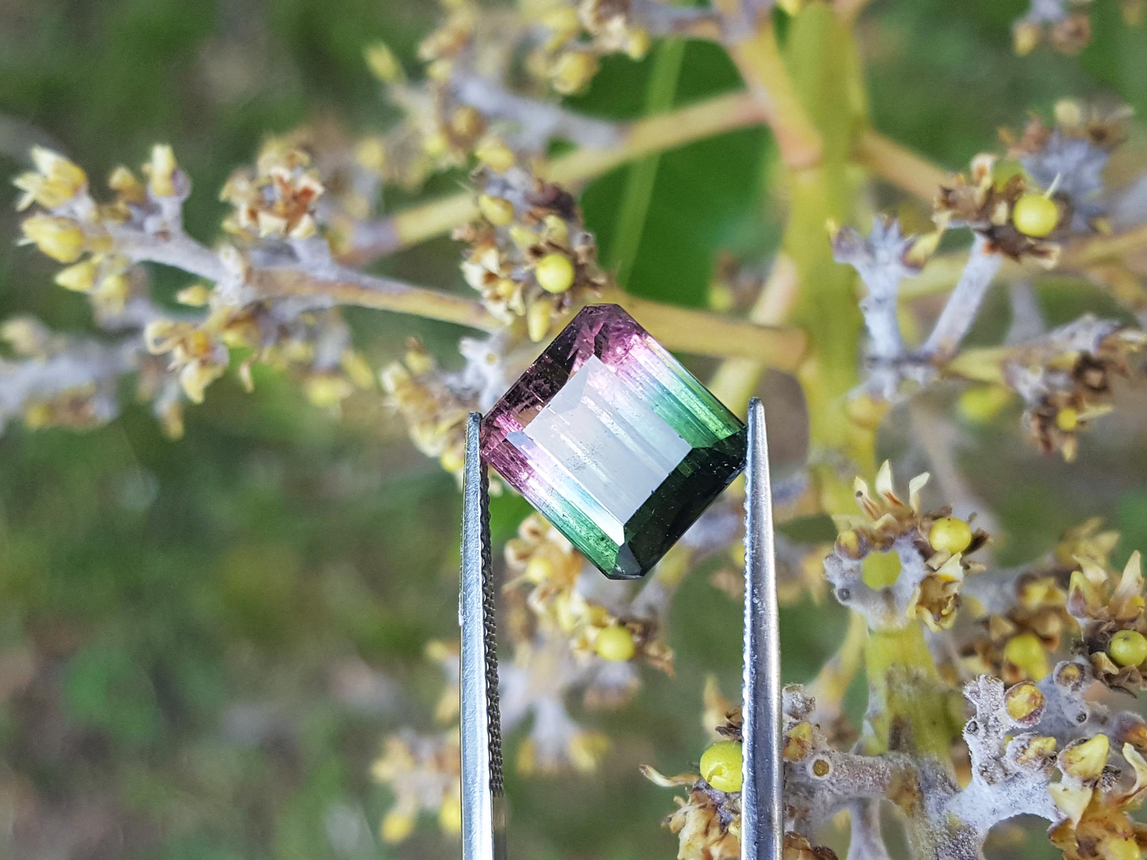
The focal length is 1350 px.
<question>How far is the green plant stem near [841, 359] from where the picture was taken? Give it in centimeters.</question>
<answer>Its depth is about 8.0 cm.</answer>
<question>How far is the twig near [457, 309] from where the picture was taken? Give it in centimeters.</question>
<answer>Its depth is about 7.3 cm.</answer>
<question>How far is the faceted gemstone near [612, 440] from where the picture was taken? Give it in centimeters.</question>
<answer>Its depth is about 6.6 cm.</answer>
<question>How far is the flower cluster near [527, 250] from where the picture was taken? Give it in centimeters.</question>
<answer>Its depth is about 7.0 cm.</answer>
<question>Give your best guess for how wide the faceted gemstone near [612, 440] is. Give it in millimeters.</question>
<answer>About 10 mm, judging by the image.</answer>
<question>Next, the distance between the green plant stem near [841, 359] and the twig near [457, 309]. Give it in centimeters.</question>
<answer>2.3 cm or so.</answer>
